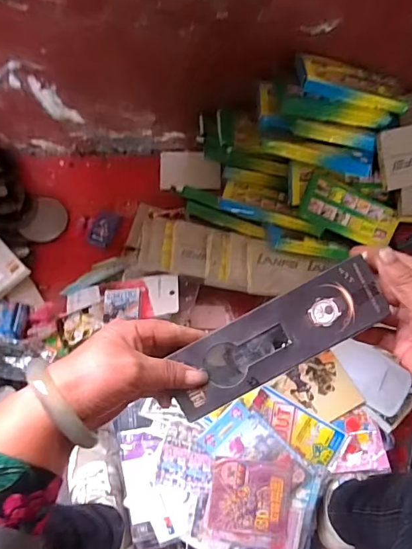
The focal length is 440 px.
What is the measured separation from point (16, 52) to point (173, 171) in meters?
0.30

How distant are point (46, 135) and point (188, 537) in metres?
0.78

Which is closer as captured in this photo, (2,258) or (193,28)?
(193,28)

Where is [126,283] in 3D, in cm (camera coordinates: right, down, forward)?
(-13.8, 2.8, 81.4)

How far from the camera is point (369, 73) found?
75.7 centimetres

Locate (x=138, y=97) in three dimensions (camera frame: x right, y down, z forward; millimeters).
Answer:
(-108, -284, 855)

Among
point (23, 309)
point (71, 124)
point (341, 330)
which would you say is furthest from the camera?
point (71, 124)

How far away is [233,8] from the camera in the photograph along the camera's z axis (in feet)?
2.26

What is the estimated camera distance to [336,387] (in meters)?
0.72

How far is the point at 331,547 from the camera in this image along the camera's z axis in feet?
2.06

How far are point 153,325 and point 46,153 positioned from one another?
729 mm

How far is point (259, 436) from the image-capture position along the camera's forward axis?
0.65 meters

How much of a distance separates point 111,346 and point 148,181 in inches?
25.80

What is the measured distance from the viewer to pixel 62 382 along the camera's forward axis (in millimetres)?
297

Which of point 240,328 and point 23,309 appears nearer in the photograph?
point 240,328

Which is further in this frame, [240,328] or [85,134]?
[85,134]

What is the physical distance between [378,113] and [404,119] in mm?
89

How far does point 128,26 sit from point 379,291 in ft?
1.89

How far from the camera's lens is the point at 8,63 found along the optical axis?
0.78 metres

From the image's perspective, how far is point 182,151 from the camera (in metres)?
0.96

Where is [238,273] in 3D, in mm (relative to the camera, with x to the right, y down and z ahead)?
(59, 8, 757)

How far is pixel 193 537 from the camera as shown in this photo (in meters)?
0.61

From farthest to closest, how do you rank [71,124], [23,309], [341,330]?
[71,124] > [23,309] > [341,330]
